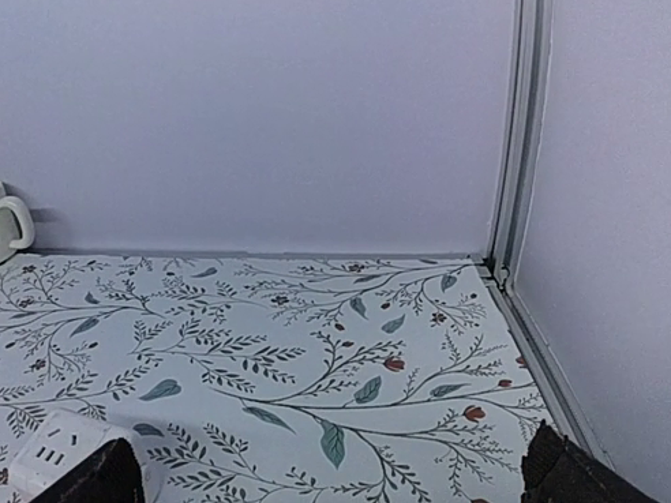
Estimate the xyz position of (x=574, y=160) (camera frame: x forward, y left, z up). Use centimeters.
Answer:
(37.1, -21.3, 7.9)

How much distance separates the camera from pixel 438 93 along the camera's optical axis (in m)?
0.447

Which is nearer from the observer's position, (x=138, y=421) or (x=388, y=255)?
(x=138, y=421)

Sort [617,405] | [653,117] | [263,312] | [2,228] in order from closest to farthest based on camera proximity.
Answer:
1. [653,117]
2. [617,405]
3. [263,312]
4. [2,228]

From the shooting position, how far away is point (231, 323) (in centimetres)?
38.6

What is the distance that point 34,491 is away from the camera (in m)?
0.173

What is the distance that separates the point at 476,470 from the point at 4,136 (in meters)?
0.586

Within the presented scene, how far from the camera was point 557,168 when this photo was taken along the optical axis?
0.406m

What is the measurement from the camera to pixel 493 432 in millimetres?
282

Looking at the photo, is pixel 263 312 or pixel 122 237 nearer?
pixel 263 312

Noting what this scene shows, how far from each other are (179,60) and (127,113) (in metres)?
0.082

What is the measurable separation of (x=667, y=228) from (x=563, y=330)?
0.165 meters

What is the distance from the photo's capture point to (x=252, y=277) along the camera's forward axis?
0.454 meters

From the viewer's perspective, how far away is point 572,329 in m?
0.374

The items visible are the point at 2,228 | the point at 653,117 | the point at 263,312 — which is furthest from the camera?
the point at 2,228

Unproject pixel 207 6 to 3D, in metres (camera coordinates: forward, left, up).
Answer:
(0.400, 0.125, 0.240)

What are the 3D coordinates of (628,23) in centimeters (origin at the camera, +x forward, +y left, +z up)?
(26.5, -21.5, 16.3)

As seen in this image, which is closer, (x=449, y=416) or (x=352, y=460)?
(x=352, y=460)

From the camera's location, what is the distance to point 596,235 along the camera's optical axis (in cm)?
33.8

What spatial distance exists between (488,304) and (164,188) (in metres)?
0.358

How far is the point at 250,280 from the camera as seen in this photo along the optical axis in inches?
17.61

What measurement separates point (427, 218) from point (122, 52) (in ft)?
1.236

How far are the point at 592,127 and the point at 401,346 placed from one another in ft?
0.790
